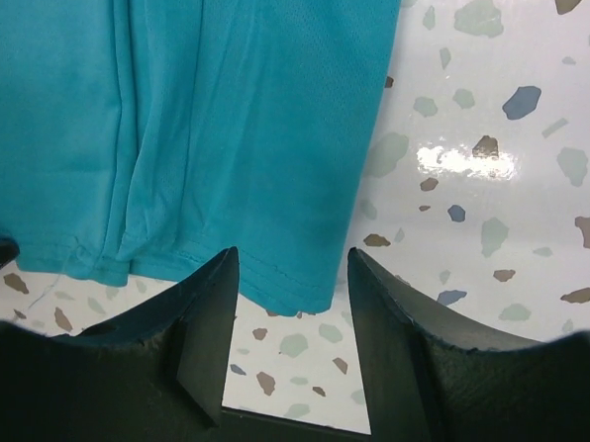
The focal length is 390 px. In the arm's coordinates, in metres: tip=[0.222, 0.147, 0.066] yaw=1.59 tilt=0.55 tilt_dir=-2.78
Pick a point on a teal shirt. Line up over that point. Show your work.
Teal shirt: at (170, 116)
Spot straight below the gripper: (314, 211)
Offset right in the image: about -0.067 m
Offset up in the image: about 0.047 m
Image right, in the arm's axes = (cos(yaw), sin(yaw)) = (cos(1.59), sin(1.59)) = (-0.019, 1.000)
Image up, in the arm's axes = (-sin(yaw), cos(yaw)) = (-1.000, -0.019)
Move = offset right * image right + offset up * image up = -0.067 * (-0.019, 1.000) + 0.047 * (-1.000, -0.019) = (-0.046, -0.068) m
New position = tip + move = (0.222, 0.147) + (-0.046, -0.068) = (0.176, 0.079) m
Length of the move = sqrt((-0.046)^2 + (-0.068)^2) = 0.082 m
Lined up to begin with (within 0.02 m)? 0.082 >= 0.02, so no
